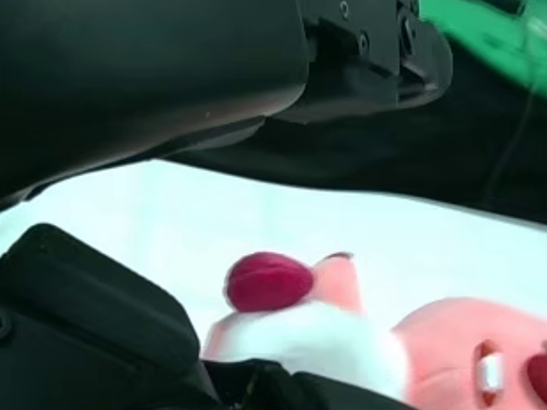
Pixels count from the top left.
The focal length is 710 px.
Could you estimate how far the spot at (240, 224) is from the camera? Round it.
Around 20 in

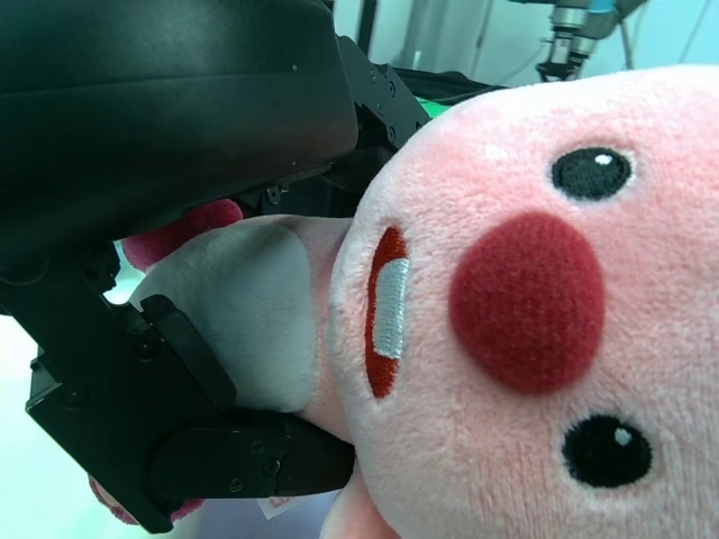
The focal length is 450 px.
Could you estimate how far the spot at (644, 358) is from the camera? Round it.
Around 2 in

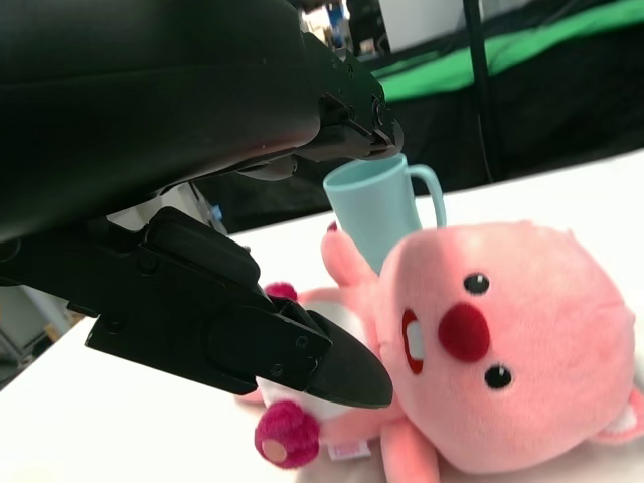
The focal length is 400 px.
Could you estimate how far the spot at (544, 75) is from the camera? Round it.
Around 28 in

